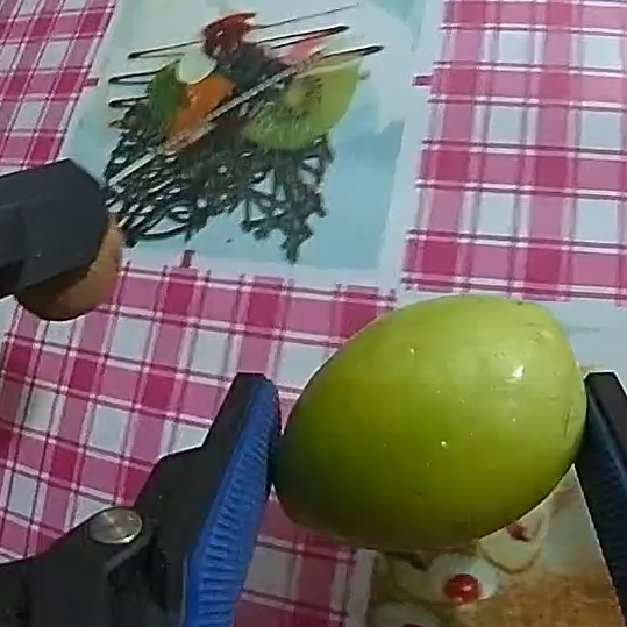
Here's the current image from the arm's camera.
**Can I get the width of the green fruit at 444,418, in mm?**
About 44 mm.

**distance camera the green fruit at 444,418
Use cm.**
About 9.2 cm.

